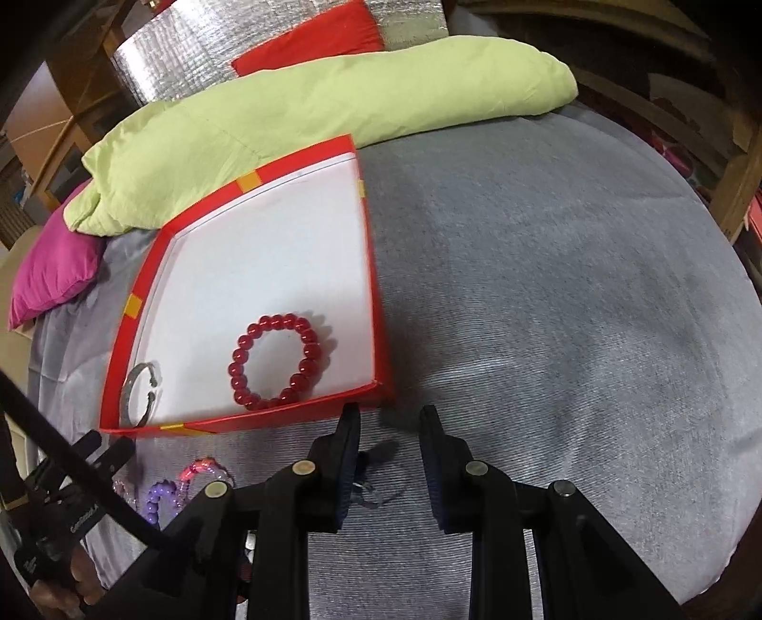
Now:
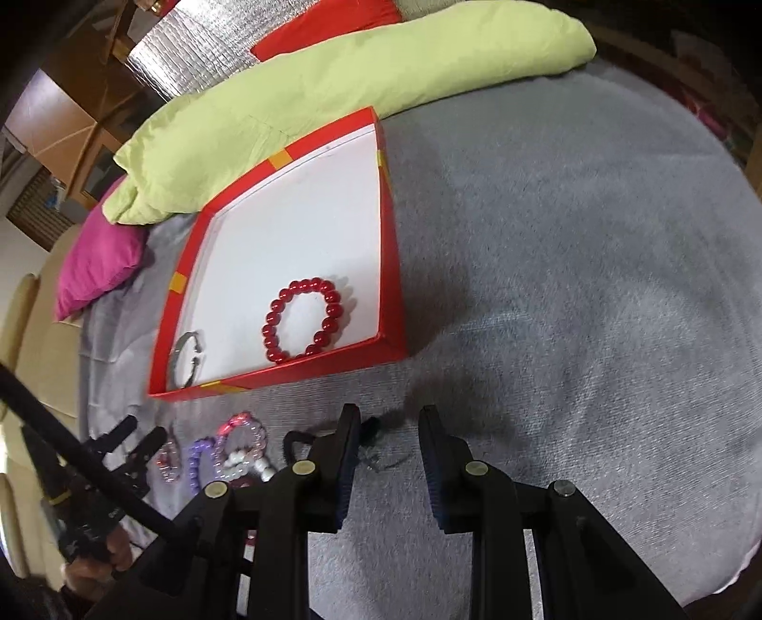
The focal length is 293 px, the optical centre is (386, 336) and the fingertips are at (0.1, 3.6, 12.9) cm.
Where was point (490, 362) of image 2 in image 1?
[482, 409]
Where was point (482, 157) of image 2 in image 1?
[463, 195]
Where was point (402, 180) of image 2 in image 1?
[381, 215]
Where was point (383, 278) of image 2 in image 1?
[376, 323]
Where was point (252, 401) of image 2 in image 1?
[217, 446]
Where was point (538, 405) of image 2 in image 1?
[532, 449]
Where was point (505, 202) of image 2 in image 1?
[487, 244]
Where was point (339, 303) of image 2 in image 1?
[317, 343]
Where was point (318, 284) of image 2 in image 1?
[292, 320]
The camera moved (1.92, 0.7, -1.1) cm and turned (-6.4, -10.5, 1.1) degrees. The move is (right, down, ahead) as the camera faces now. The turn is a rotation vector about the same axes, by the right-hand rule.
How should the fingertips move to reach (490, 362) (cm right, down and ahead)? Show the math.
Match in image 1: (482, 409)
Lens distortion: small
With the camera's turn undone = (482, 409) rotated by (6.4, 10.5, -1.1) degrees = (544, 377)
Disparity in x = 544 - 490 = 54 px
Pixels from centre = 544 - 386 = 158 px
Depth = (focal length * move right - pixels from centre * move ahead) / disparity = (293 * 1.92 - 158 * (-1.1)) / 54 = (562.56 - (-173.8)) / 54 = 736.36 / 54 = 13.6 cm
Right of the camera ~ 5.1 cm
Down from the camera ~ 1.3 cm
From the fingertips = (right, down, depth) - fingertips = (5.1, 1.3, 13.6) - (0.1, 3.6, 12.9) = (5.0, -2.3, 0.7) cm
Between the fingers? no
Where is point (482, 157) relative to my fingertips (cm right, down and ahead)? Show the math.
Match in image 1: (463, 195)
Lens distortion: too large to triangulate
Depth ~ 19.1 cm
Right of the camera ~ 7.6 cm
Down from the camera ~ -14.1 cm
From the fingertips = (right, down, depth) - fingertips = (7.6, -14.1, 19.1) - (0.1, 3.6, 12.9) = (7.5, -17.7, 6.2) cm
Between the fingers? no
